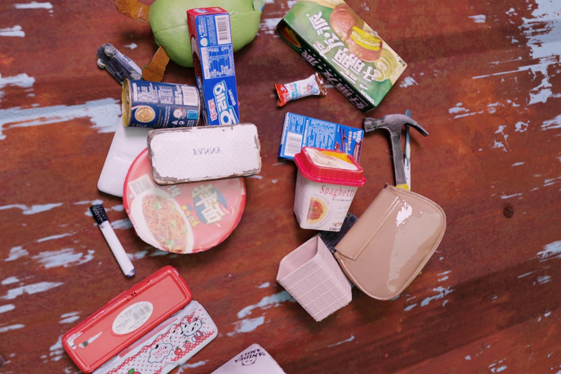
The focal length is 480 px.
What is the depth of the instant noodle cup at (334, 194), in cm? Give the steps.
Endpoints: (329, 149), (329, 231)
True span ≈ 14.5 cm
Span in the image = 231 − 149 = 82 px
Distance = focal length × true span ÷ span in the image = 480 × 14.5 ÷ 82 = 84.9 cm
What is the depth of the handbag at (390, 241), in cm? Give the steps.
Endpoints: (427, 198), (355, 286)
True span ≈ 20.7 cm
Span in the image = √((427 − 355)² + (286 − 198)²) = 114 px
Distance = focal length × true span ÷ span in the image = 480 × 20.7 ÷ 114 = 87.2 cm
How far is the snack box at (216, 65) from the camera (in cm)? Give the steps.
Endpoints: (207, 7), (218, 124)
True span ≈ 19.3 cm
Span in the image = √((218 − 207)² + (124 − 7)²) = 118 px
Distance = focal length × true span ÷ span in the image = 480 × 19.3 ÷ 118 = 78.5 cm
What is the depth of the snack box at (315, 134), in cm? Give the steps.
Endpoints: (281, 136), (361, 148)
True span ≈ 15.5 cm
Span in the image = √((361 − 281)² + (148 − 136)²) = 81 px
Distance = focal length × true span ÷ span in the image = 480 × 15.5 ÷ 81 = 91.9 cm
